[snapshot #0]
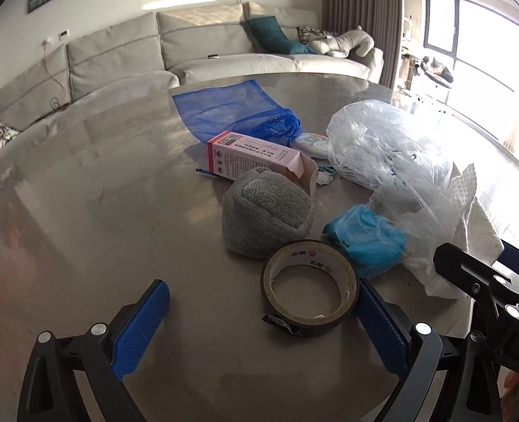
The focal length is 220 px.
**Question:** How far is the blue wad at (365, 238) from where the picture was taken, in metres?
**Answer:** Maybe 0.115 meters.

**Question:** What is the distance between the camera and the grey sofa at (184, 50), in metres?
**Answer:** Roughly 1.290 meters from the viewpoint.

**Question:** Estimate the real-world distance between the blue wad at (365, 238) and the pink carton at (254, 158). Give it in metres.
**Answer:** approx 0.093 meters

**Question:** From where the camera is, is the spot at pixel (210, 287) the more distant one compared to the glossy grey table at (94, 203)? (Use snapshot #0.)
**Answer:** no

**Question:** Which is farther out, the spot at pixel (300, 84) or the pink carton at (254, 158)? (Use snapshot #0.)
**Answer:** The spot at pixel (300, 84), by depth.

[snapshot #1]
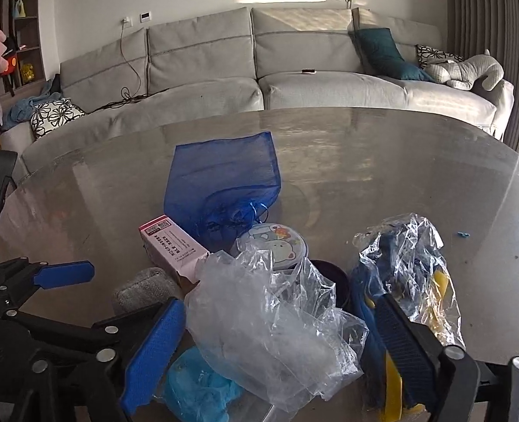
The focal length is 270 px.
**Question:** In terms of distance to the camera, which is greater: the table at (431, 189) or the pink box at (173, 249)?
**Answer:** The table, it's more distant.

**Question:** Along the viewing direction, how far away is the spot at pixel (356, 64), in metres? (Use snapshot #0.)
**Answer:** Its depth is about 1.395 meters.

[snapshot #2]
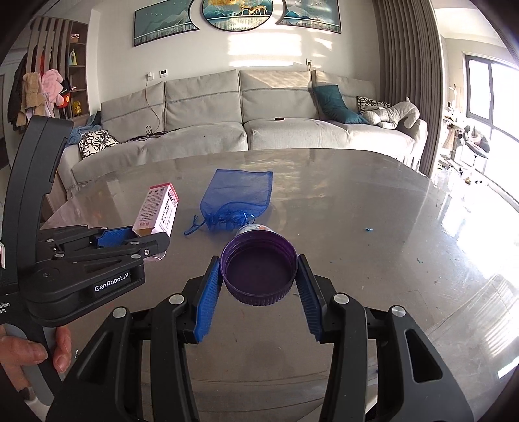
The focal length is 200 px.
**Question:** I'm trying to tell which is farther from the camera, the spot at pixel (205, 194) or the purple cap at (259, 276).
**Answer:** That would be the spot at pixel (205, 194).

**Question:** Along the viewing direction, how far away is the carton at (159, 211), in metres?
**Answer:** Around 0.173 meters.

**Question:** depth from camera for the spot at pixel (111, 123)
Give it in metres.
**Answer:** Roughly 1.513 meters.

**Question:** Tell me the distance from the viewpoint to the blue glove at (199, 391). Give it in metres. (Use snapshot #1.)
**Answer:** 0.107 meters, roughly.

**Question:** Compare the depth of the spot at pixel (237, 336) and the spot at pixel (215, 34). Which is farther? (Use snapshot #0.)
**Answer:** The more distant is the spot at pixel (215, 34).

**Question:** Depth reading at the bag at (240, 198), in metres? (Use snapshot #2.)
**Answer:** Looks like 0.346 meters.

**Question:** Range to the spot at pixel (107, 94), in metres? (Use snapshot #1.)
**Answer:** It's about 1.555 meters away.

